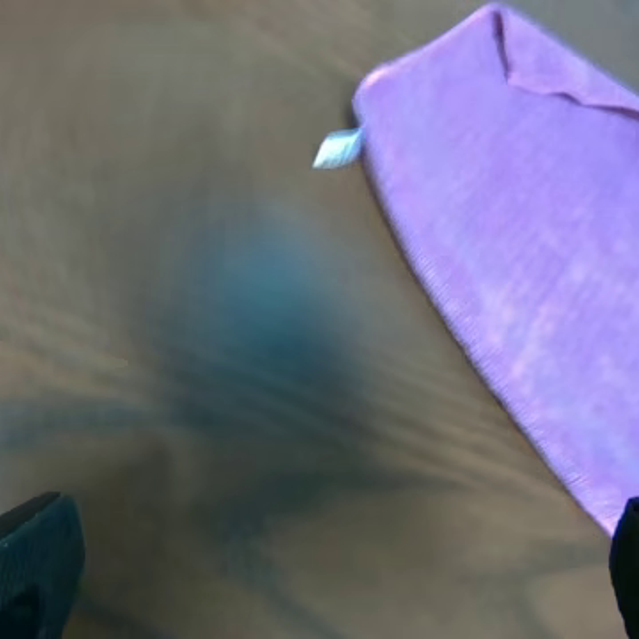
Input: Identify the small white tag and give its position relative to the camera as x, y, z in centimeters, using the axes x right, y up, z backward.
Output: -0.1, 7.9, -27.2
